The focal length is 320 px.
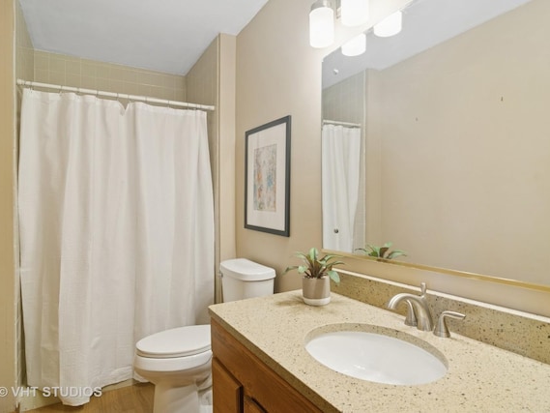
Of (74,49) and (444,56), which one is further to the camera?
(74,49)

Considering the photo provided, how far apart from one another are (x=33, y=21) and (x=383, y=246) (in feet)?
8.82

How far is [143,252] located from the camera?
215 cm

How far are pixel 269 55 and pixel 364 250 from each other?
4.31 feet

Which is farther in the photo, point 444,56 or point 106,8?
point 106,8

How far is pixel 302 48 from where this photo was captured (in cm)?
165

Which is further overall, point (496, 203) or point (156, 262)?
point (156, 262)

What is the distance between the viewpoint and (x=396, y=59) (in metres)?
1.18

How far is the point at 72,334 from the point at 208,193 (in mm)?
1213

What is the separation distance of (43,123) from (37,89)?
0.85 meters

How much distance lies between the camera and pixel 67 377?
1939 mm

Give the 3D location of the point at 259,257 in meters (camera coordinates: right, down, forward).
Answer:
(-0.10, 0.33, 2.07)

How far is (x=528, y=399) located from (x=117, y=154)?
7.41 feet

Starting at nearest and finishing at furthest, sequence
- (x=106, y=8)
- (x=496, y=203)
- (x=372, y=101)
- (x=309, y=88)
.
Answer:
(x=496, y=203), (x=372, y=101), (x=309, y=88), (x=106, y=8)

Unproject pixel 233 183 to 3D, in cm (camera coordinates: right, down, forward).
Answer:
(-31, -17, 241)

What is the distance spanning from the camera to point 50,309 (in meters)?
1.95

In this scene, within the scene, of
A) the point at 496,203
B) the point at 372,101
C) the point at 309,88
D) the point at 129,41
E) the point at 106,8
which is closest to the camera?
the point at 496,203

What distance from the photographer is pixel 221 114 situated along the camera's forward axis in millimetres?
2365

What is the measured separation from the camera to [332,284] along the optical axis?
1.45m

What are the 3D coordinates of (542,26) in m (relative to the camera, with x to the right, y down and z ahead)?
(0.66, -0.44, 0.80)

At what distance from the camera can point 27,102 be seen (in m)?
1.89

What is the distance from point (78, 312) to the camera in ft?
6.44

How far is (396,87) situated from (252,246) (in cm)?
134
